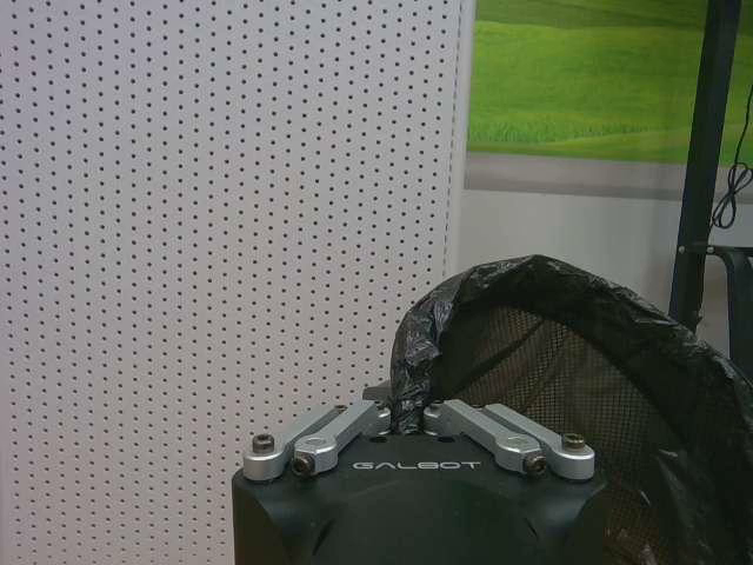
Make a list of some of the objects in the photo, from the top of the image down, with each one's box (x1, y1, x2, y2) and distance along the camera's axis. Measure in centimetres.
green grass picture: [468, 0, 753, 164], 106.9 cm
white perforated board: [0, 0, 472, 565], 53.1 cm
black metal stand: [669, 0, 741, 331], 93.7 cm
black plastic trash bag: [391, 255, 753, 565], 27.2 cm

